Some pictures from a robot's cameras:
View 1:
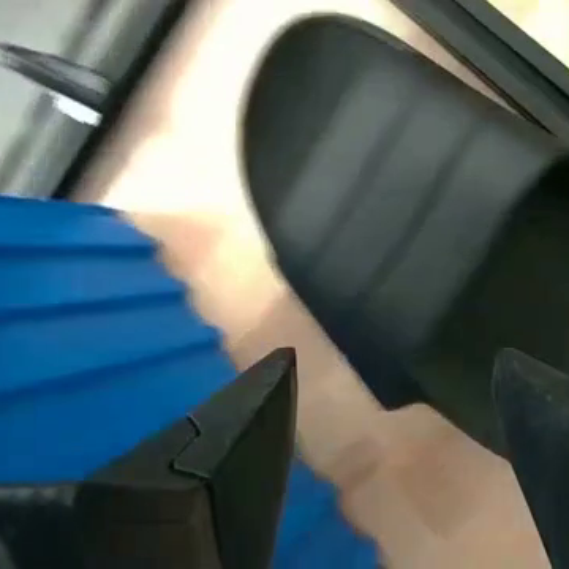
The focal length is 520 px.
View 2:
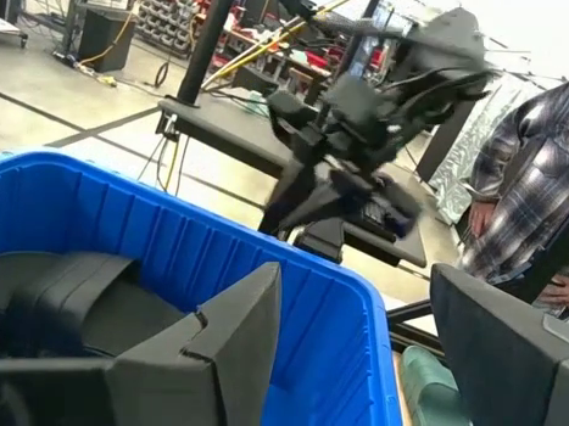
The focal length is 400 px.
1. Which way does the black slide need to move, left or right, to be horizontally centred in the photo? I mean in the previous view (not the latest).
left
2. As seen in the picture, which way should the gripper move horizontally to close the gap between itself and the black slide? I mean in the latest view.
left
